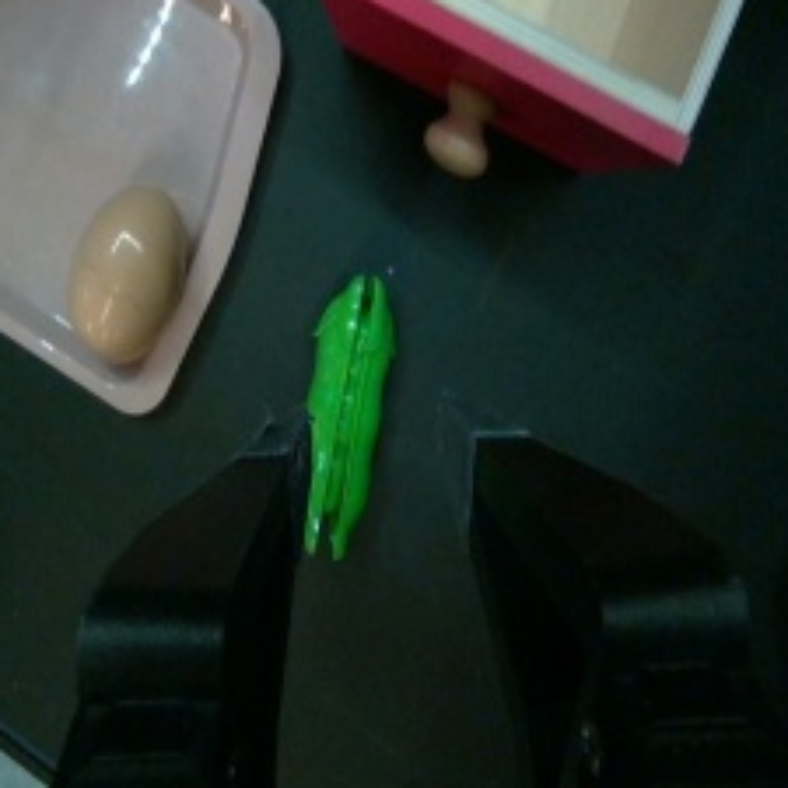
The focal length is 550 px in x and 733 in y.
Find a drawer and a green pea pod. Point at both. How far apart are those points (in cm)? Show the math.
Drawer: pixel (590, 26), depth ≈ 22.7 cm
Green pea pod: pixel (355, 334), depth ≈ 23.2 cm
Gap across the image ≈ 13.7 cm
Depth gap = 23.2 - 22.7 = 0.5 cm
Distance = √(gap across the image² + depth gap²) = √(13.7² + 0.5²) = 13.7 cm
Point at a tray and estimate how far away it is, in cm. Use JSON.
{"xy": [50, 68], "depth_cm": 26.0}
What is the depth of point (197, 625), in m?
0.07
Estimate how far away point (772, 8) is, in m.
0.22
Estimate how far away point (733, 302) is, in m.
0.23
